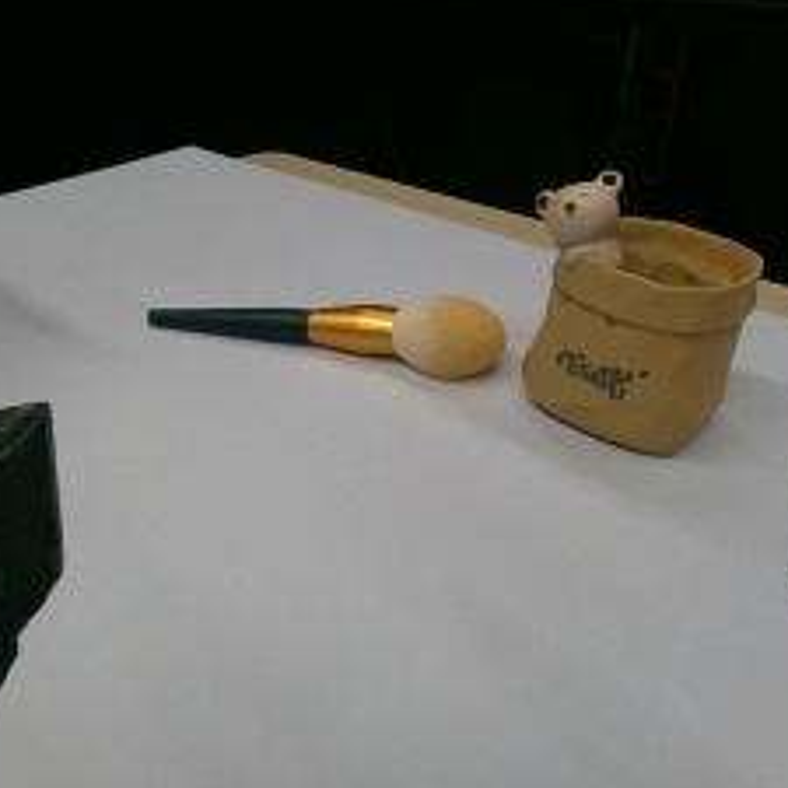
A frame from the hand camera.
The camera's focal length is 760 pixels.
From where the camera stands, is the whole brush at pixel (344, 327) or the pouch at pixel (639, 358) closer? It's the pouch.
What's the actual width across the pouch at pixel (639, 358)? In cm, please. I'd put it at 7.4 centimeters.
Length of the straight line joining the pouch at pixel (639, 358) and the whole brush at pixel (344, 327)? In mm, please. They're about 143 millimeters apart.
